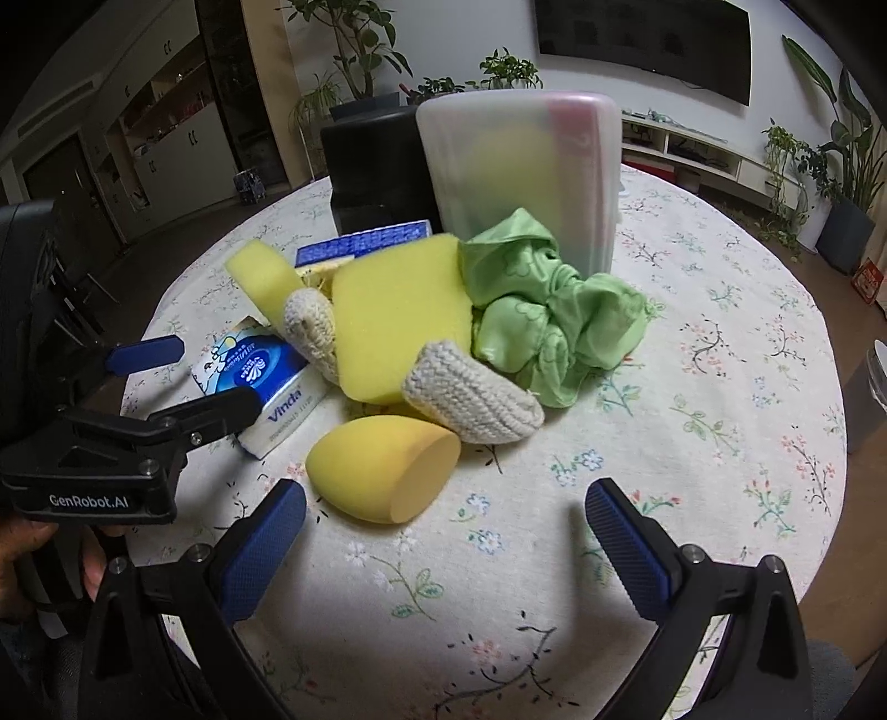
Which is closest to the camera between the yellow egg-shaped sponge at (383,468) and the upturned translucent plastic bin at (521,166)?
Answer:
The nearer one is the yellow egg-shaped sponge.
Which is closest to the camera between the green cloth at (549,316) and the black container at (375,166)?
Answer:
The nearer one is the green cloth.
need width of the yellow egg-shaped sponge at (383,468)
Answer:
About 4.6 cm, judging by the image.
